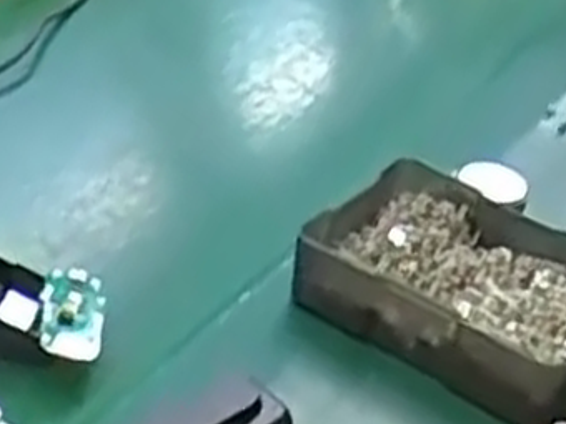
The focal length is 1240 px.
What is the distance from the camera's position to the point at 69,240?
741 mm

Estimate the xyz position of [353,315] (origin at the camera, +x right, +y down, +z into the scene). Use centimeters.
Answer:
(3.8, 5.6, 66.9)

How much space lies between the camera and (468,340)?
62.8 centimetres

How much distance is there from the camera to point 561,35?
46.51 inches

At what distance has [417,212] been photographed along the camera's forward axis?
735 millimetres

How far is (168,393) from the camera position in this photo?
63.1cm

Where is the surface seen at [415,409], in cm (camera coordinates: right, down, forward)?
(6.8, 10.2, 64.2)

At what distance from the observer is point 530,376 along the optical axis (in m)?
0.614

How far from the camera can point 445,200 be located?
73.9 centimetres

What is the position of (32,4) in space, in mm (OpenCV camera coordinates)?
(-211, -175, 1033)

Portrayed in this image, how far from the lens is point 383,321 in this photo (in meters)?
0.664

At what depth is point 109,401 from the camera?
0.620 metres

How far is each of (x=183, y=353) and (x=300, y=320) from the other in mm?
68
